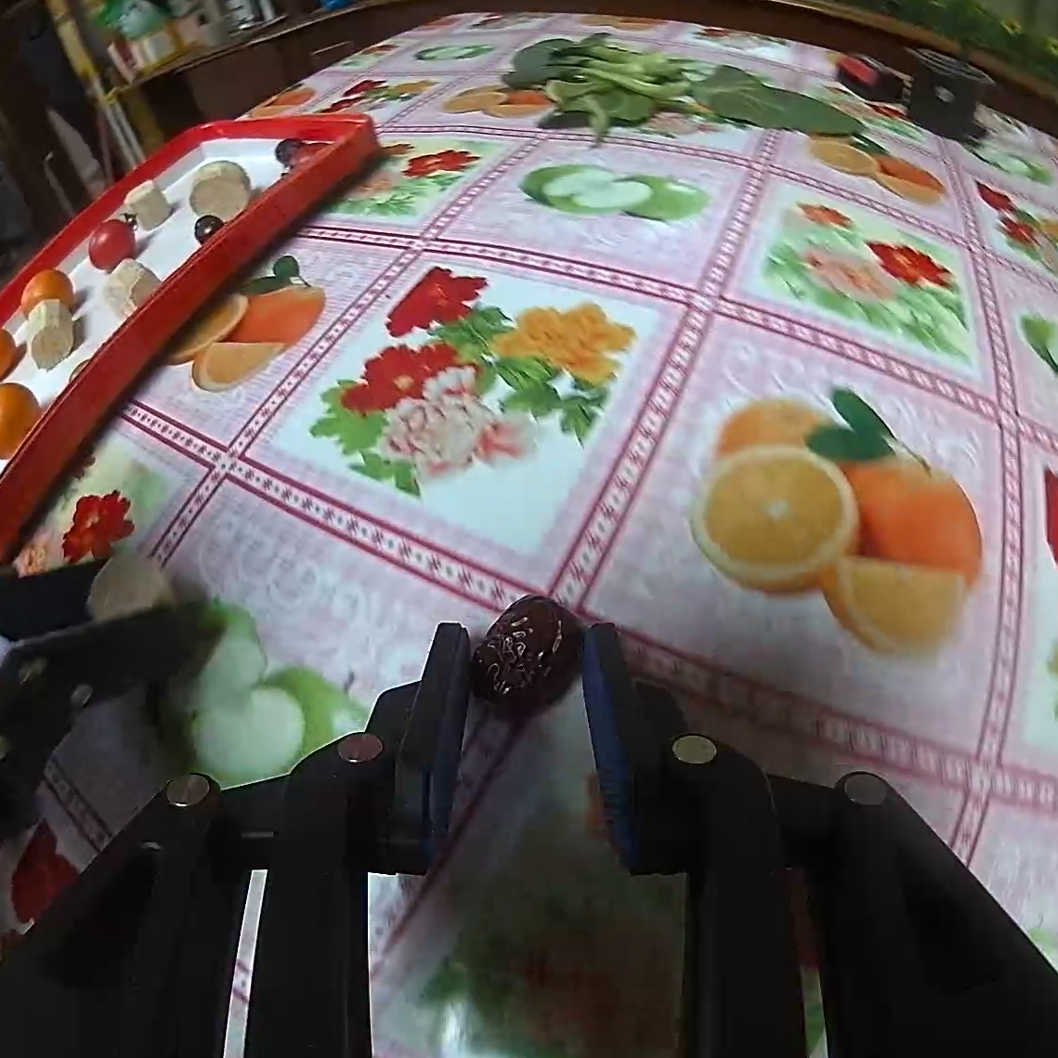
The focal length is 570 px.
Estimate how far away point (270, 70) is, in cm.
105.8
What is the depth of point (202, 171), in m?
0.250
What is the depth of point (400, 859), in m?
0.065
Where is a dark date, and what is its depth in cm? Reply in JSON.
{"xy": [524, 654], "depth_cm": 11.7}
